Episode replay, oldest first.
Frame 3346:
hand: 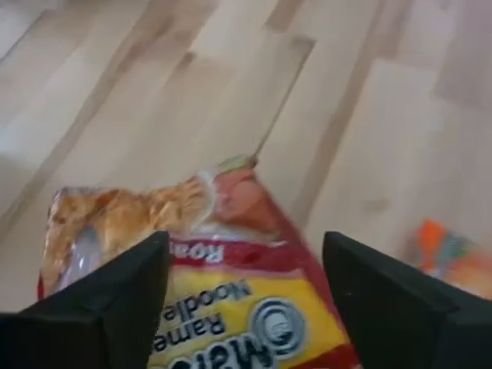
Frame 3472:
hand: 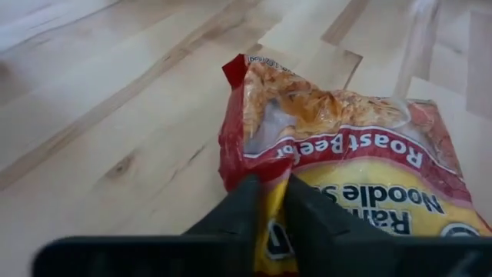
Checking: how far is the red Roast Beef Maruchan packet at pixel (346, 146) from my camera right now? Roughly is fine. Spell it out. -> Ten centimetres
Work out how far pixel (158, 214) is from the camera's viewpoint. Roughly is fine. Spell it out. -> Twelve centimetres
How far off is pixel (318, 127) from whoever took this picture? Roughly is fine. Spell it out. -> Ten centimetres
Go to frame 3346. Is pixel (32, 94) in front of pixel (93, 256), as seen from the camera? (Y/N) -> N
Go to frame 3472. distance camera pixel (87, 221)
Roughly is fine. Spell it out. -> Eleven centimetres
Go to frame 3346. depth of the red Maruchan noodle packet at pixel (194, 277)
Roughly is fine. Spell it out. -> Thirteen centimetres
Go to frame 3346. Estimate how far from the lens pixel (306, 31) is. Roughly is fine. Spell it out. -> Twenty-six centimetres
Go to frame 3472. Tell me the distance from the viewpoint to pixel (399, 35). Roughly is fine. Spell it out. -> Twenty-five centimetres
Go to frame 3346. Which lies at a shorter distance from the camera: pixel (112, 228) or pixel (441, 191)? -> Pixel (112, 228)
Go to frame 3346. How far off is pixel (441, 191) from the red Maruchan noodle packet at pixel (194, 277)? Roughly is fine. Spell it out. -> Fifteen centimetres
